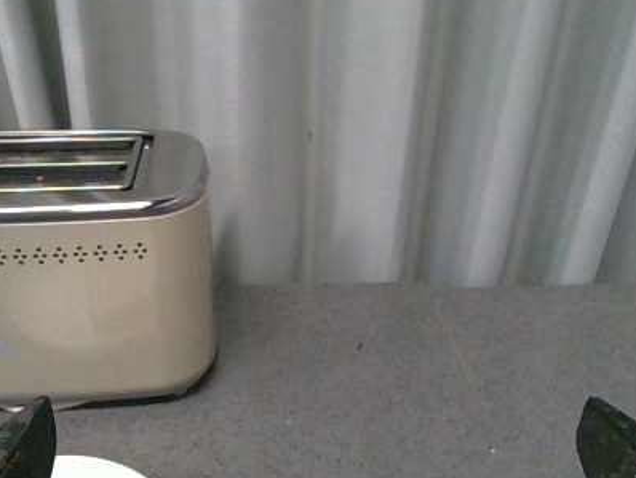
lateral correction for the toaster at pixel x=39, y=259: Left
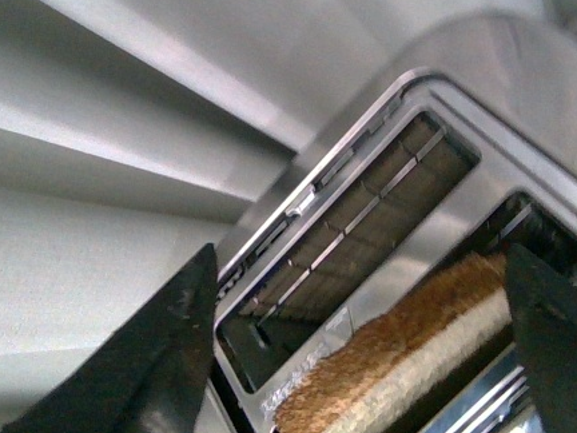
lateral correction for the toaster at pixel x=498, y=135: Right
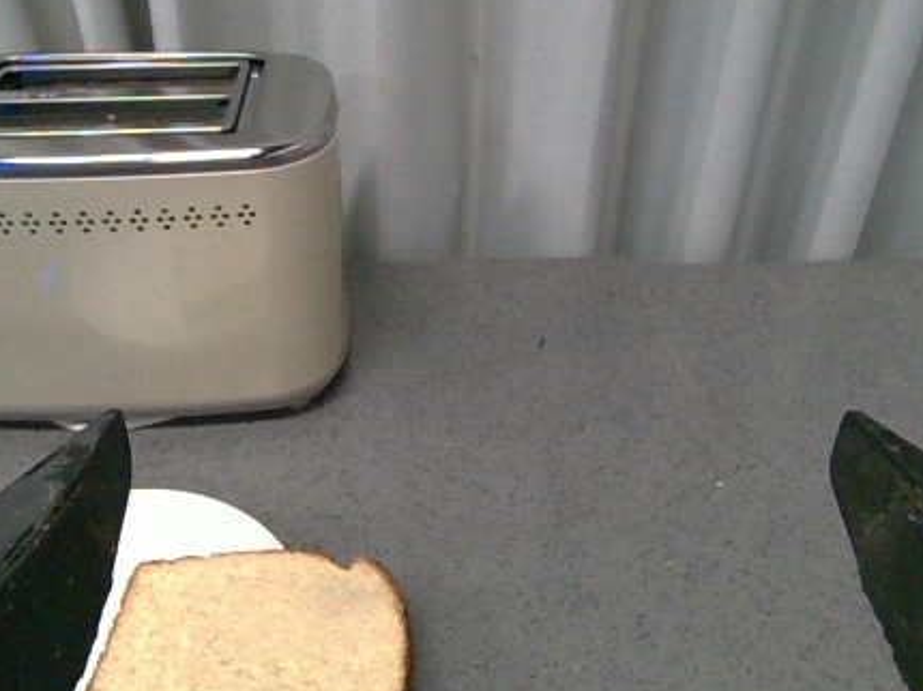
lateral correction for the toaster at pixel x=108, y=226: Left
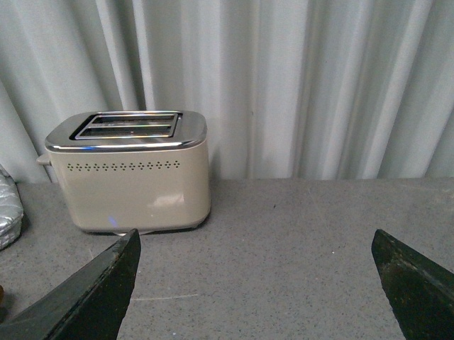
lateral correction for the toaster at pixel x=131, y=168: Left
